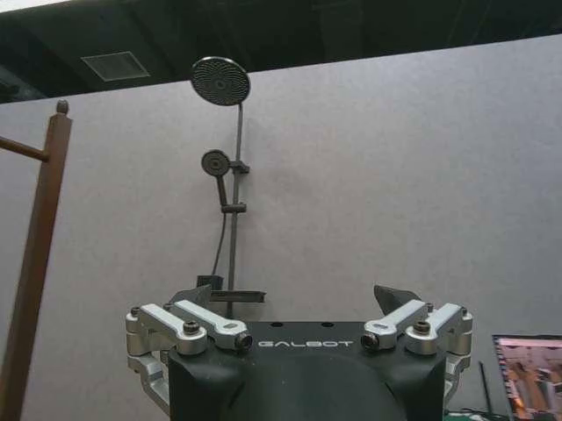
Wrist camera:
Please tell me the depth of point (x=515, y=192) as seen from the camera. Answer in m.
About 1.286 m.
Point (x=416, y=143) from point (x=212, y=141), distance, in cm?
It comes to 90.4 cm.
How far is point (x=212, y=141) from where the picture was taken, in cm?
Somewhere near 161.9 cm.
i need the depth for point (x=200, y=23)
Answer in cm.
I'd say 377.6 cm.
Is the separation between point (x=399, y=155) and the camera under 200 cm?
yep
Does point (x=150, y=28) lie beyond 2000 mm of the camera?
yep
